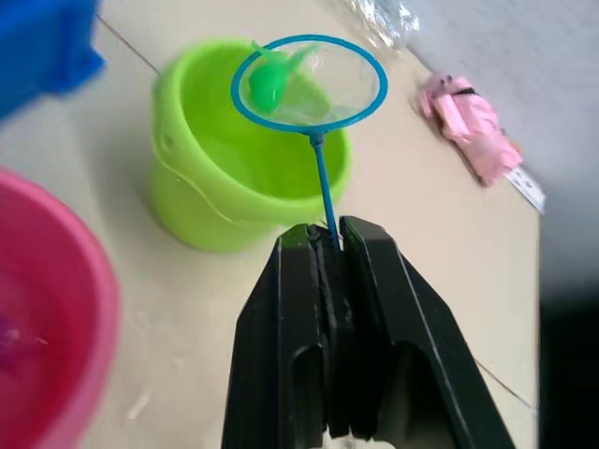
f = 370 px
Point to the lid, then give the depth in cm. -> can't see any lid
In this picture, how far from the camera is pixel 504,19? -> 52.8 centimeters
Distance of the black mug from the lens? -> not in frame
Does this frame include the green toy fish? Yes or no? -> yes
